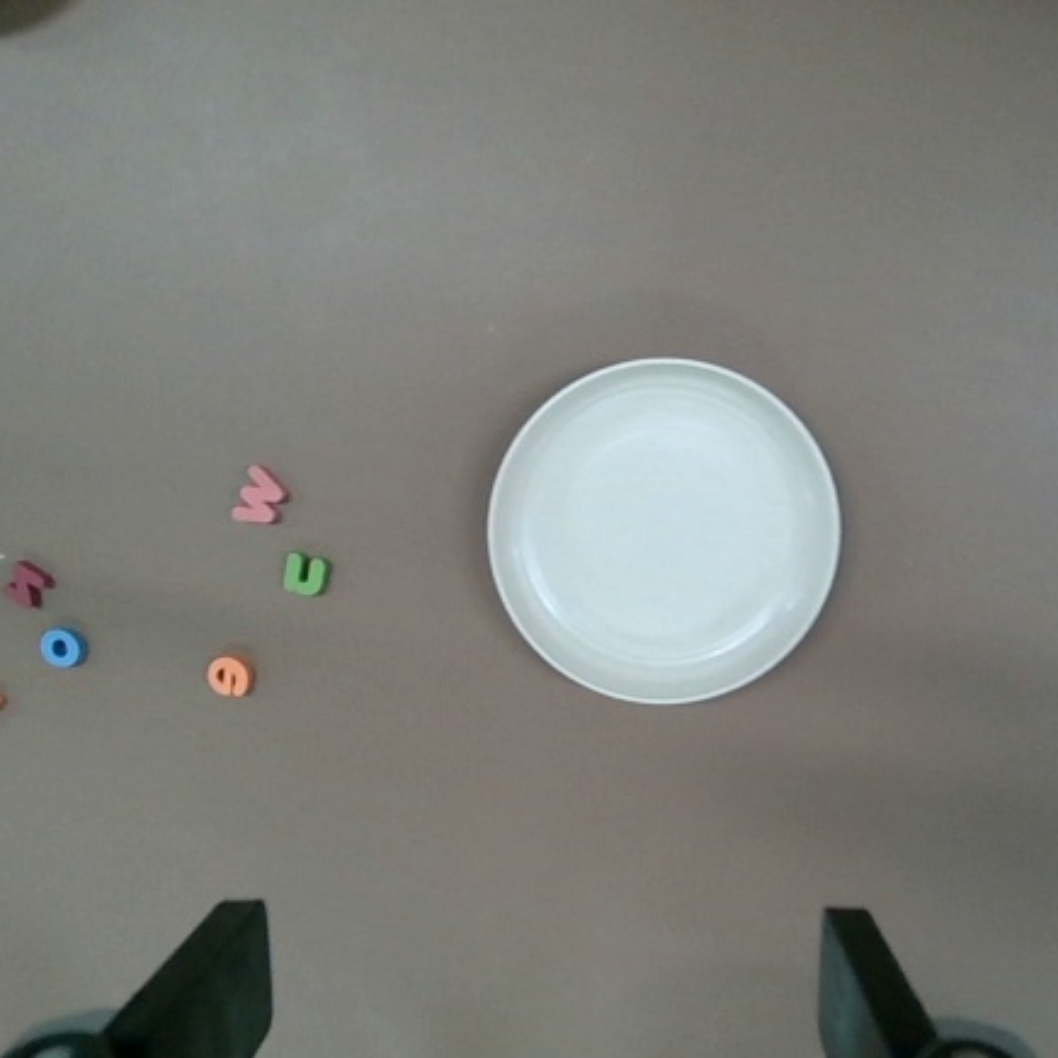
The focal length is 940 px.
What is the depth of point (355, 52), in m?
0.509
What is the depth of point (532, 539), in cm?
55.2
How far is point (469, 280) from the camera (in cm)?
53.2
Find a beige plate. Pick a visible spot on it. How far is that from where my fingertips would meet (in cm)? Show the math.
Where the fingertips would meet: at (553, 928), depth ~ 16.4 cm
Beige plate: at (663, 530), depth ~ 55.1 cm
Forward = object depth - fingertip depth = 55.1 - 16.4 = 38.7 cm
Right of the fingertips ~ 3.9 cm
Down from the fingertips ~ -9.3 cm
Distance = sqrt(forward**2 + right**2 + down**2) = sqrt(38.7**2 + 3.9**2 + (-9.3)**2) = 40.0 cm
